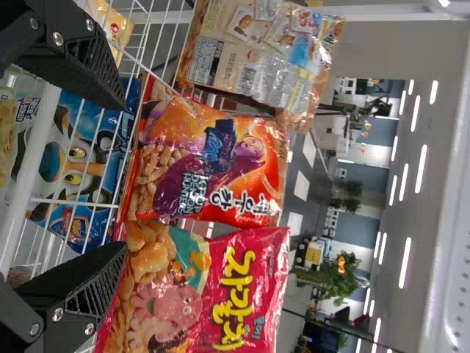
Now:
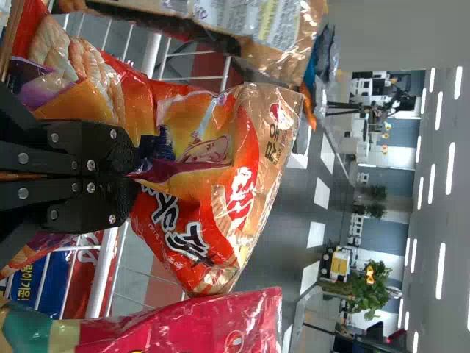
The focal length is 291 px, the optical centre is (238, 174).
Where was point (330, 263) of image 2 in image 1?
[305, 252]
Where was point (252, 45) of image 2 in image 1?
[282, 112]
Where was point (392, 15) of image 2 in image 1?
[376, 33]
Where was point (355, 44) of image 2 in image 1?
[342, 54]
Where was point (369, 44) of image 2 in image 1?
[354, 55]
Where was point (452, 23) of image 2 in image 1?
[425, 45]
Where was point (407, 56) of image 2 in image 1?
[387, 69]
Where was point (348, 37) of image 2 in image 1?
[336, 48]
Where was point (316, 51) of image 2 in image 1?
hidden
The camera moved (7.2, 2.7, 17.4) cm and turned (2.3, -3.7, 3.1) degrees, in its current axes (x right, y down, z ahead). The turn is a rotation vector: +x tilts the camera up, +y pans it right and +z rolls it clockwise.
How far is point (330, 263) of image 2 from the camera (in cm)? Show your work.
In image 1: (305, 252)
Lens distortion: small
Without the rotation = (305, 252) rotated by (-2.3, 3.7, -3.1) degrees = (331, 262)
Parallax in x = 331 - 330 = 1 px, too small to triangulate
Depth ≈ 670.6 cm
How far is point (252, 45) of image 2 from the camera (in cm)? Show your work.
In image 1: (282, 112)
Lens distortion: small
Without the rotation = (282, 112) rotated by (-2.3, 3.7, -3.1) degrees = (298, 121)
Parallax in y = 121 - 45 = 76 px
Pixels from centre = 121 - 174 = -53 px
Depth = (focal length · move down - pixels from centre · move ahead) / parallax = (291 · 2.7 - (-53) · 17.4) / 76 = (785.7 - (-922.2)) / 76 = 1707.9 / 76 = 22.5 cm
